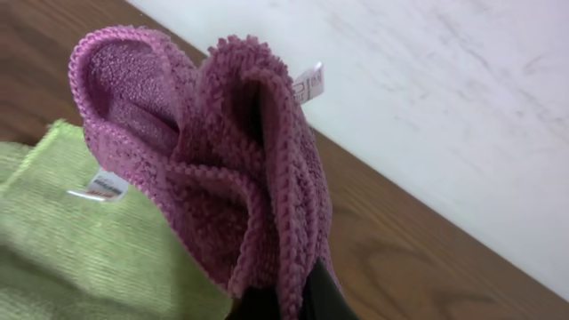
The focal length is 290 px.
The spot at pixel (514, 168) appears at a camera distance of 31.2 cm.
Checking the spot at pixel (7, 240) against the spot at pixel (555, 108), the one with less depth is the spot at pixel (7, 240).
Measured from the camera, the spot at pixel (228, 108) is 8.0 cm away.
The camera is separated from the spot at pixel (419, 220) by 34.6 cm.
